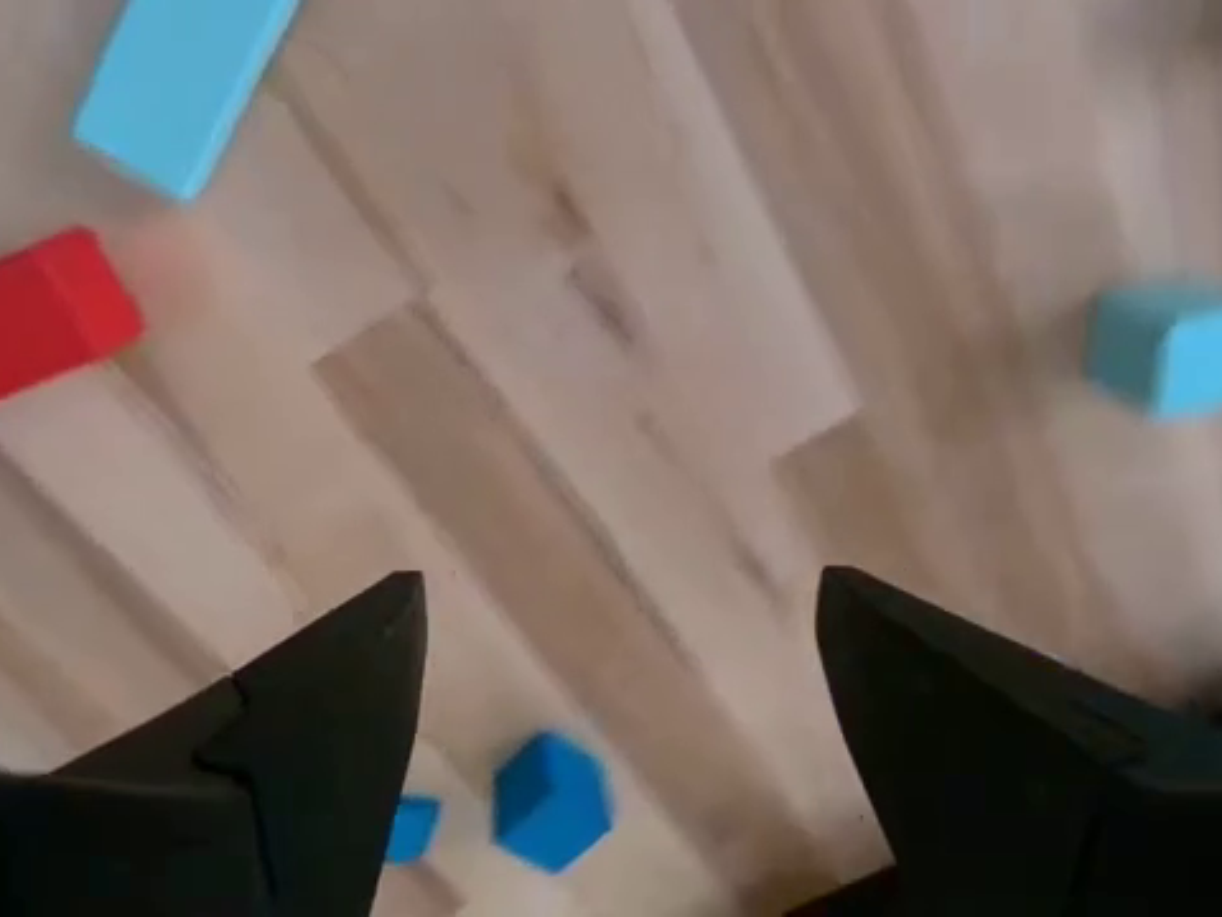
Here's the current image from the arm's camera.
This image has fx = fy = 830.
Operator: From the camera, how far is the blue block at (551, 793) (cm)?
Robot: roughly 28.2 cm
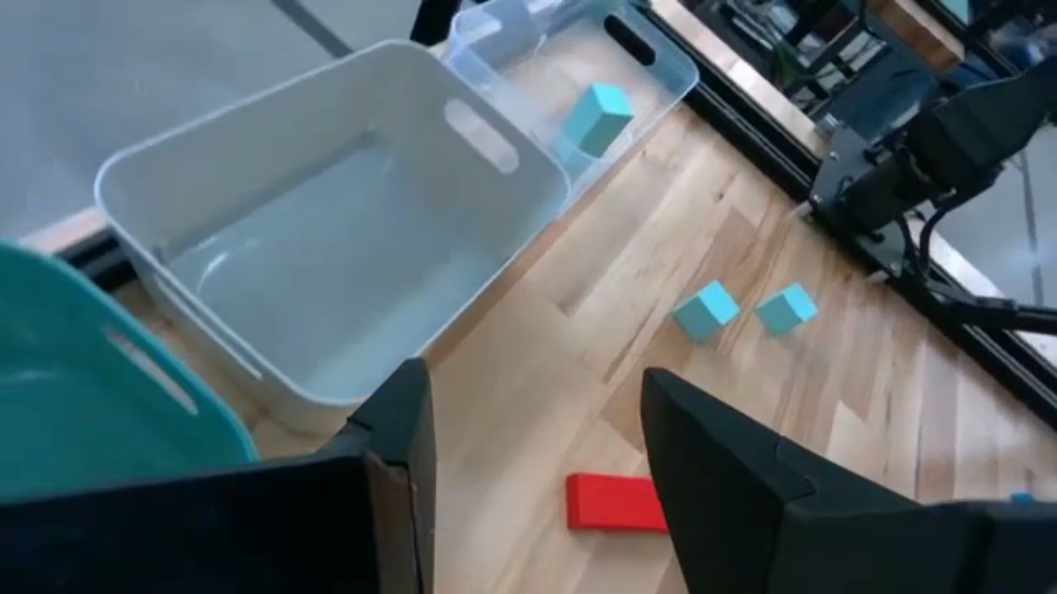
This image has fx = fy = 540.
Operator: From the camera, how far is the teal cube at (710, 307) (cm)?
Robot: roughly 38.7 cm
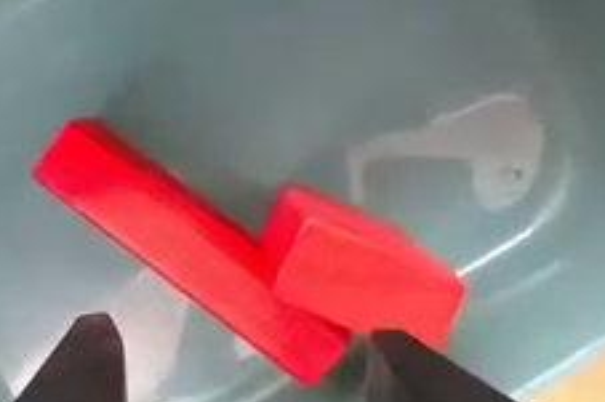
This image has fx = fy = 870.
Operator: From the camera, how far is the red bar block at (94, 174) (cm)?
Robot: roughly 17.8 cm
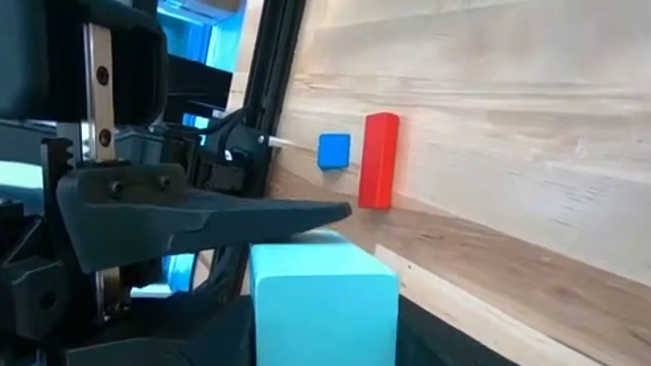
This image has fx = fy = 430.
Operator: From the camera, how far is the blue block at (324, 286) (cm)?
Robot: roughly 9.0 cm
